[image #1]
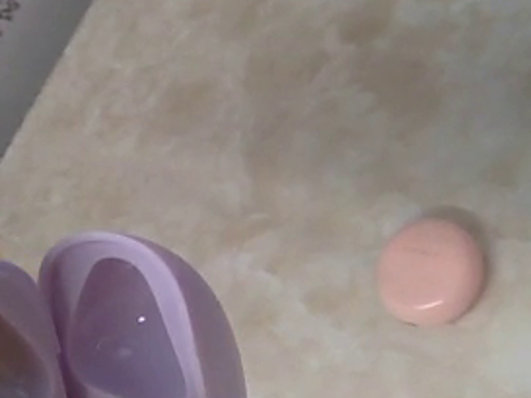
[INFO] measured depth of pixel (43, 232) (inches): 23
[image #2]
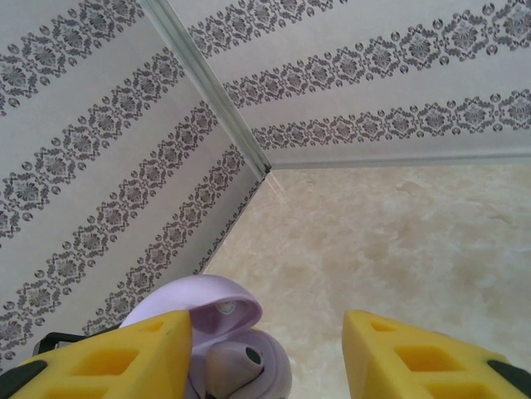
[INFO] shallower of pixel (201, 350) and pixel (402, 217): pixel (201, 350)
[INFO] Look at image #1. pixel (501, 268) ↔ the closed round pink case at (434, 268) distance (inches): 1
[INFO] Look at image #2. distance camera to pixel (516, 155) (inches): 21
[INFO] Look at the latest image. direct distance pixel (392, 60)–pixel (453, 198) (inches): 10
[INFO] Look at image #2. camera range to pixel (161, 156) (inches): 28
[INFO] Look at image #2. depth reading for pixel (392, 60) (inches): 21
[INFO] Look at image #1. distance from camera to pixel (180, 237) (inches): 19
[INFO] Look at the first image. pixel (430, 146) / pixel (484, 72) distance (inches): 2
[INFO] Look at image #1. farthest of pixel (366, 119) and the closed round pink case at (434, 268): pixel (366, 119)
